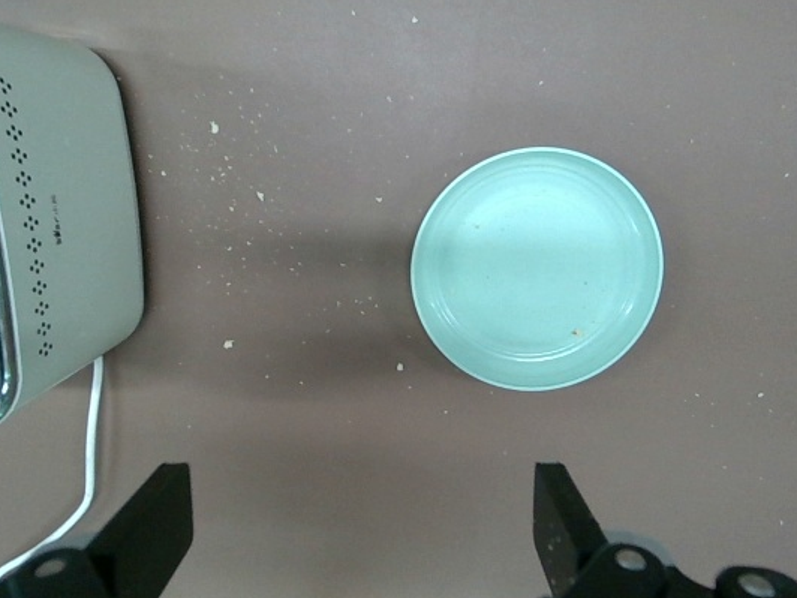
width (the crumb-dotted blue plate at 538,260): 20.1 cm
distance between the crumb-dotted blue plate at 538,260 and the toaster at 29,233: 36.2 cm
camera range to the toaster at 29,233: 34.1 cm
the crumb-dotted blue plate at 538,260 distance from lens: 48.0 cm
